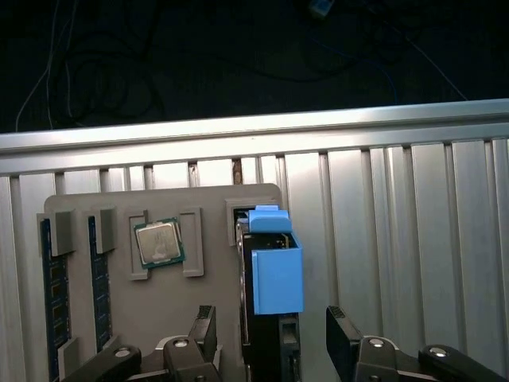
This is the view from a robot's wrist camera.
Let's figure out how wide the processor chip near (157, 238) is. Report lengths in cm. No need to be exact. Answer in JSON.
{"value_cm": 4}
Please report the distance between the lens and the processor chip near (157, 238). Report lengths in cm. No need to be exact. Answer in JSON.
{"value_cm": 26}
